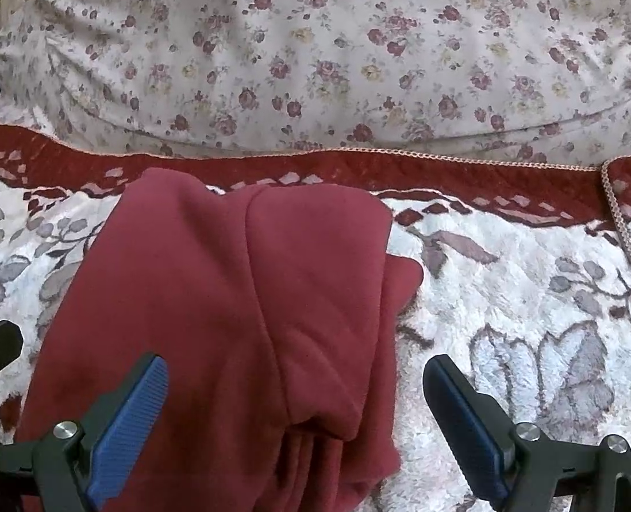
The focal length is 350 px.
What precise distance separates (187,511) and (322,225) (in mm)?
159

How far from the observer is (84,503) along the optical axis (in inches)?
1.72

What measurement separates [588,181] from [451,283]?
0.312 meters

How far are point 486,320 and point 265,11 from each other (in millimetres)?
459

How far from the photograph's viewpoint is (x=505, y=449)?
0.206 feet

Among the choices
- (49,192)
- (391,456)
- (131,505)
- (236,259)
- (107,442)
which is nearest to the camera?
(107,442)

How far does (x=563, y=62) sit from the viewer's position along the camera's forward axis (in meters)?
0.345

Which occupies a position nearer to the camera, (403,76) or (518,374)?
(518,374)

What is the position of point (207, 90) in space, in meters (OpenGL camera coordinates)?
(-0.149, 0.235, -0.443)

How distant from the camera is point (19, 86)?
0.526 m

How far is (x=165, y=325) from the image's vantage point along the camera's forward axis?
164mm

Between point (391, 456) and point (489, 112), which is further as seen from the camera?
point (489, 112)

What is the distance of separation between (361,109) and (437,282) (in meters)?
0.265

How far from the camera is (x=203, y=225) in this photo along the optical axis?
20.4cm

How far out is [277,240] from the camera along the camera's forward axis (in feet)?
0.624

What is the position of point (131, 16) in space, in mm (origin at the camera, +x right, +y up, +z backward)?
(-309, 416, -444)

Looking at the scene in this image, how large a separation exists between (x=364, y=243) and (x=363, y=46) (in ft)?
1.107

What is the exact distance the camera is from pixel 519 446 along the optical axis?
6.3 centimetres

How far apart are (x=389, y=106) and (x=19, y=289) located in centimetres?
47.6

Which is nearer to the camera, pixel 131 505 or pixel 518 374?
pixel 131 505

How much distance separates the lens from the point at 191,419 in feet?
0.431

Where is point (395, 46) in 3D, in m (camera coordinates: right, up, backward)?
(0.106, 0.268, -0.388)

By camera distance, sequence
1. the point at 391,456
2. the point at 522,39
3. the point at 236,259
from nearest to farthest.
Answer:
the point at 391,456 → the point at 236,259 → the point at 522,39
